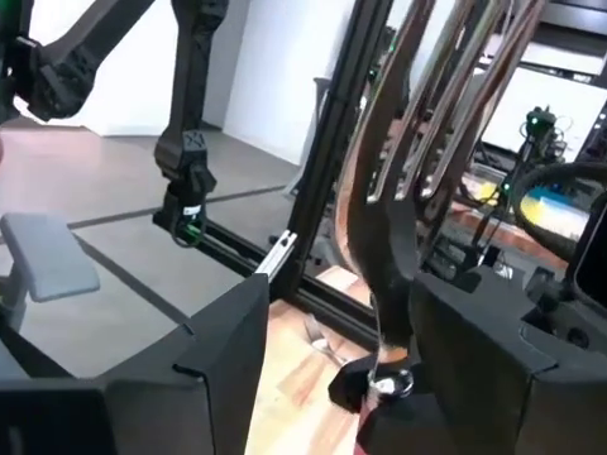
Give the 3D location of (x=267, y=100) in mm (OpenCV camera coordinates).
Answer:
(-380, -1343, 4356)

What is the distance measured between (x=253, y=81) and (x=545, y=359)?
4.623 metres

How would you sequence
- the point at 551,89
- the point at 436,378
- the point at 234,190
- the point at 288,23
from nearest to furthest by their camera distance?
the point at 436,378
the point at 551,89
the point at 234,190
the point at 288,23

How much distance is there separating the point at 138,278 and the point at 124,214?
0.673m

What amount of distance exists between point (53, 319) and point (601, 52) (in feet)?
14.340

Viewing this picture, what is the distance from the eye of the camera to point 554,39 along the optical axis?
139.71 inches

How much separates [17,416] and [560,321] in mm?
168

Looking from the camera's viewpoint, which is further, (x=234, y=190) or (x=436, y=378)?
(x=234, y=190)

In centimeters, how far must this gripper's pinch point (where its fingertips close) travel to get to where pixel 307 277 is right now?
54.6

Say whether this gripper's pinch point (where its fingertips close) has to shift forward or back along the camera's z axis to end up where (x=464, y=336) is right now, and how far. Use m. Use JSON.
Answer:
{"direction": "back", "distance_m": 0.029}

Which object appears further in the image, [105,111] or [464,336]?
[105,111]

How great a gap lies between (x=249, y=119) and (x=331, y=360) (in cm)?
420.4

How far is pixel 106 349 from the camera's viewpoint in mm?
1598

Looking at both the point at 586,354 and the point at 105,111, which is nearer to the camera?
the point at 586,354

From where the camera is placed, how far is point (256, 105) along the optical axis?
4413 mm

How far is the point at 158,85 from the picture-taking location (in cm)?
369.4

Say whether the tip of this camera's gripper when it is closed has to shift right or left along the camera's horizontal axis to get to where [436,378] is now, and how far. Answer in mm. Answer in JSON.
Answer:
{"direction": "right", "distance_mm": 17}

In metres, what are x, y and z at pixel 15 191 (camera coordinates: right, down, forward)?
(-1.678, -0.210, 2.412)

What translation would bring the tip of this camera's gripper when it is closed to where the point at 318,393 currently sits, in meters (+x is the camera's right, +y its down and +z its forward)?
(0.004, 0.170, 0.358)

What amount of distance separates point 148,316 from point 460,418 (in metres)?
1.942

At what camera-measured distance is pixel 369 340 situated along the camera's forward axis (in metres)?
0.570

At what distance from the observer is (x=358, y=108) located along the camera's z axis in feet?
1.727

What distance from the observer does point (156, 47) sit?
3531mm

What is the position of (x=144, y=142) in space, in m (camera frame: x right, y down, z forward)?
(-1.551, -0.835, 4.042)

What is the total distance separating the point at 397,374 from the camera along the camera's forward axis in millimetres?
109

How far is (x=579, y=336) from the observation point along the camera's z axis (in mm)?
147

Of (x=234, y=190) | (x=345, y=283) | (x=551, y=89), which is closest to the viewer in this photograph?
(x=345, y=283)
